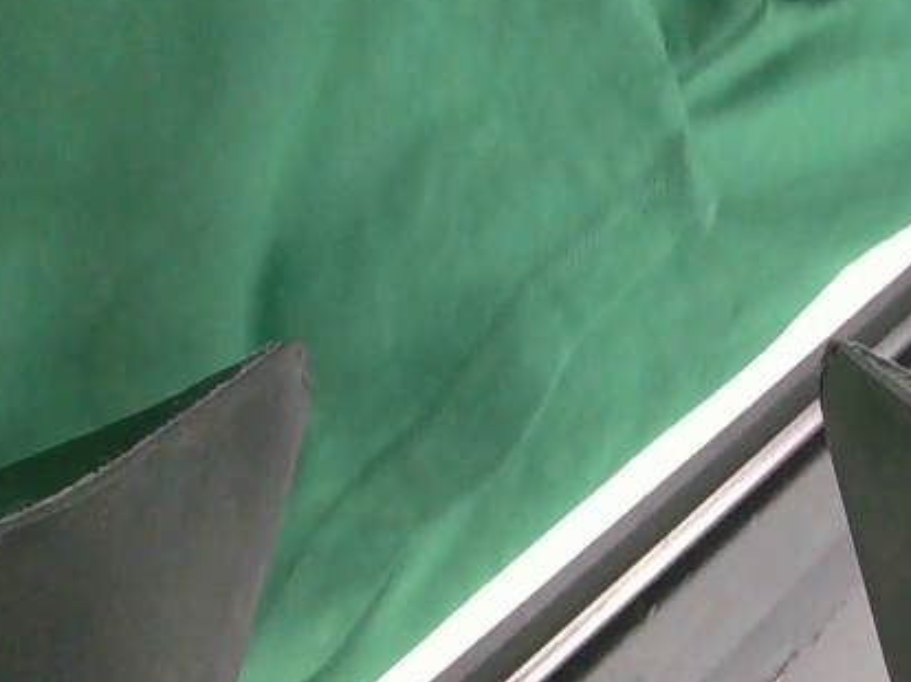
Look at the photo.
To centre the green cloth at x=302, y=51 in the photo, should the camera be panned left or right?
left
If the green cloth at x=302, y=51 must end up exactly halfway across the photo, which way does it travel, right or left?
right
